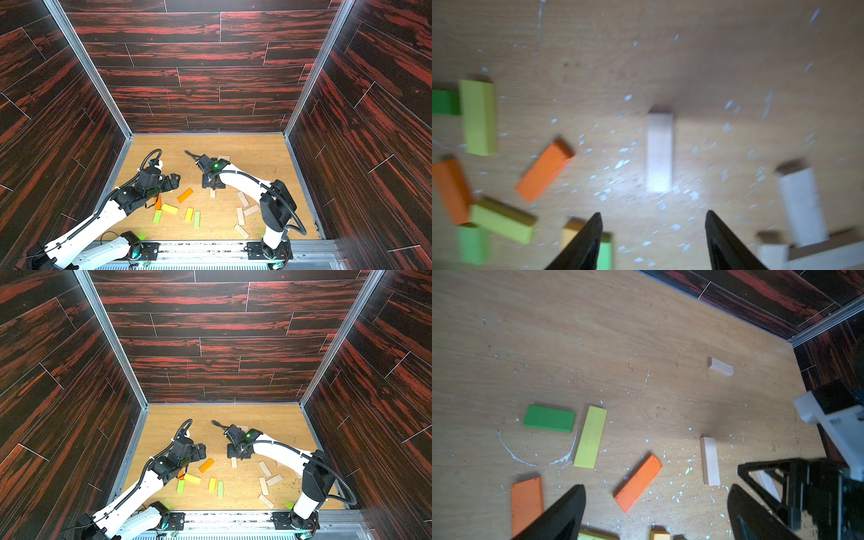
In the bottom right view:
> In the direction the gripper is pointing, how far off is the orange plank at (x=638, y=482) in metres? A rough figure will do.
0.11 m
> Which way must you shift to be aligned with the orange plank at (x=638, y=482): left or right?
left
